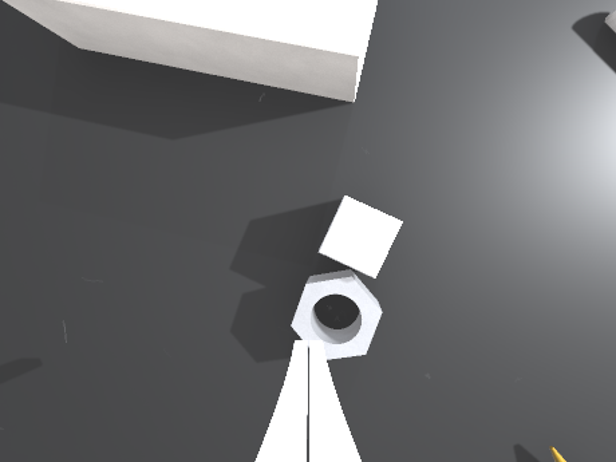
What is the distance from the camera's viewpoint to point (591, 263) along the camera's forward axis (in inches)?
6.37

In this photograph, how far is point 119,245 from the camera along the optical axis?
18.8 cm

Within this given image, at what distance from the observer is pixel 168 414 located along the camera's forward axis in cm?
19.1

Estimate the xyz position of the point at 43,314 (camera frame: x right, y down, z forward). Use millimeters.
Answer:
(-158, 50, 196)

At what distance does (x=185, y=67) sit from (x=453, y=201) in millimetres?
155

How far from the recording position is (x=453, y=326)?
0.171m

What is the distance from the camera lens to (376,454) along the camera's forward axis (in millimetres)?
179

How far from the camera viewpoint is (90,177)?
0.188m

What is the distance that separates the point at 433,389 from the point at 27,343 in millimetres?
239

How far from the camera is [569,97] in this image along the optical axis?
0.522 feet

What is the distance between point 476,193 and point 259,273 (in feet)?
0.395

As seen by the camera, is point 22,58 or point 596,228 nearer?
point 596,228

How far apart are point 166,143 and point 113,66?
5.1 cm

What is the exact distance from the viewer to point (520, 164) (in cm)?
16.3

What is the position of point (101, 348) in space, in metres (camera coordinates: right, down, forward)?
(-0.123, 0.070, 0.193)

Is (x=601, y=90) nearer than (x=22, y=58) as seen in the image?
Yes
